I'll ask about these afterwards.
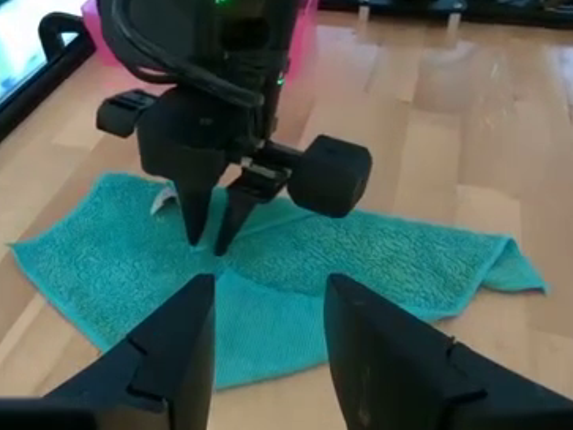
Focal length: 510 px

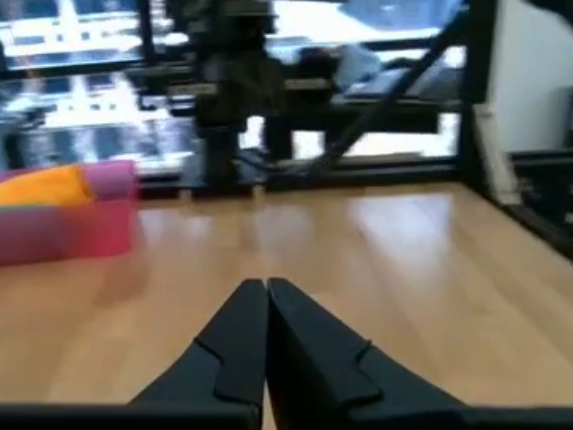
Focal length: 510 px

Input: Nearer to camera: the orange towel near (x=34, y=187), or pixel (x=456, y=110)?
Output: The orange towel near (x=34, y=187)
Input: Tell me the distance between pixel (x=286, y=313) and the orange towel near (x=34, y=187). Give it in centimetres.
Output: 57.3 cm
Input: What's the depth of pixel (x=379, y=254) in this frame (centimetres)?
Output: 55.2 cm
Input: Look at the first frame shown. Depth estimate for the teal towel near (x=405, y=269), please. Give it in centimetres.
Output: 37.5 cm
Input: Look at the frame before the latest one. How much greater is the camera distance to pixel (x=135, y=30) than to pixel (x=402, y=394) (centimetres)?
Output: 17.2 cm
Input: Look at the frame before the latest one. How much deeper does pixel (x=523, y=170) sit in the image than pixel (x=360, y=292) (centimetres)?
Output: 36.3 cm
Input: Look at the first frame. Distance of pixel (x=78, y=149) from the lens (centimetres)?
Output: 47.5 cm
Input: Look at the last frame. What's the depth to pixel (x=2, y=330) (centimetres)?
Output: 41.9 cm
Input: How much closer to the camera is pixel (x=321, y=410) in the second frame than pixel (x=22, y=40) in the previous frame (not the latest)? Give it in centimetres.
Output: 247.4 cm
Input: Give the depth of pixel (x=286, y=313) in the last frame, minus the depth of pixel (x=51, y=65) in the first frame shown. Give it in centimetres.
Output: -46.9 cm
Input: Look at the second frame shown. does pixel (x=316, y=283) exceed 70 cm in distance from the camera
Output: Nope
